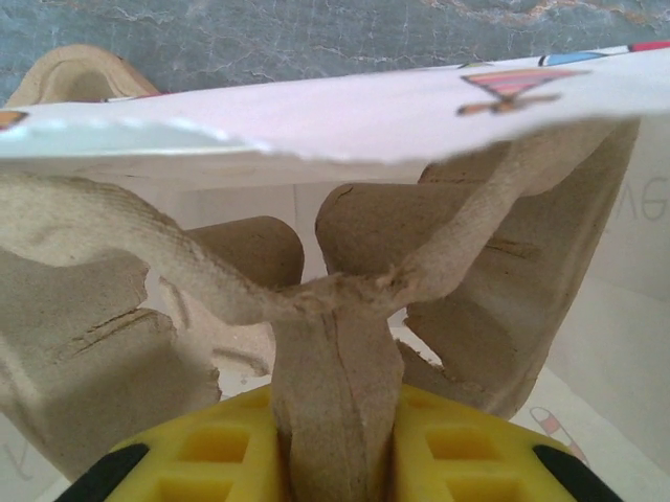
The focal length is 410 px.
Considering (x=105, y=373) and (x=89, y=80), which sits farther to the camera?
(x=89, y=80)

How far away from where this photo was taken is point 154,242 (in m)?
0.065

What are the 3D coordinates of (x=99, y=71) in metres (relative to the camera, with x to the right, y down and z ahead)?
(-0.149, -0.110, 0.252)

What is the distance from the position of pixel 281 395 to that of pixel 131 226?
38 mm

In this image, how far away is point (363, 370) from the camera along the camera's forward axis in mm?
71

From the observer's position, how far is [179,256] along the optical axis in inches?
2.55

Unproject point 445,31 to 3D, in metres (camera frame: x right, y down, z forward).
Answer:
(0.073, -0.149, 0.281)

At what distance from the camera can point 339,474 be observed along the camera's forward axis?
2.67 inches

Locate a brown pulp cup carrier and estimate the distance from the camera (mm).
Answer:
[337,345], 70 mm

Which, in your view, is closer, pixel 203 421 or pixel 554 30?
pixel 203 421

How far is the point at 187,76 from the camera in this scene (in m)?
0.303

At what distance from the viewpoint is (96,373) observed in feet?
0.363

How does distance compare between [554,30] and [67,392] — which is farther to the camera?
[554,30]

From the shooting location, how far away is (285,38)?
29.3 cm

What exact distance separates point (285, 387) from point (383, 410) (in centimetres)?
1.8

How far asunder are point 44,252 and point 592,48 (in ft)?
1.074

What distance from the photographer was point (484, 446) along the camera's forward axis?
68 millimetres

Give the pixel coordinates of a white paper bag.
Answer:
(357, 115)
